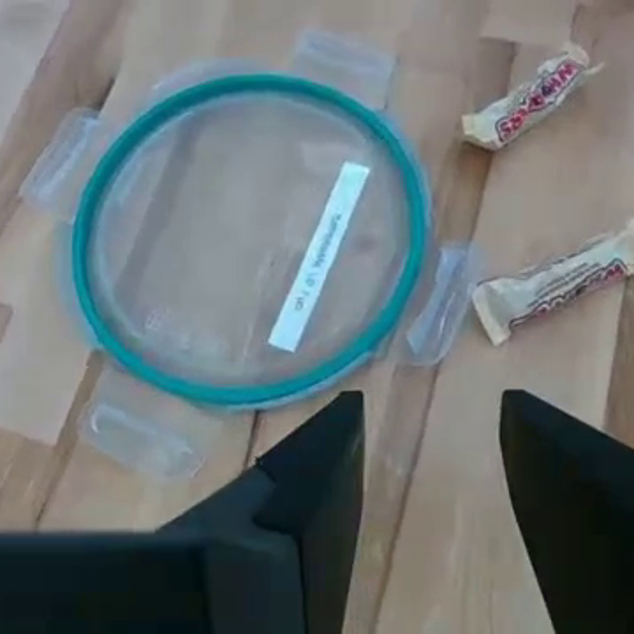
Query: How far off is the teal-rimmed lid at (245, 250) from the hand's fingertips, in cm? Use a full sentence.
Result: The distance from the fingertips to the teal-rimmed lid at (245, 250) is 19.3 centimeters.
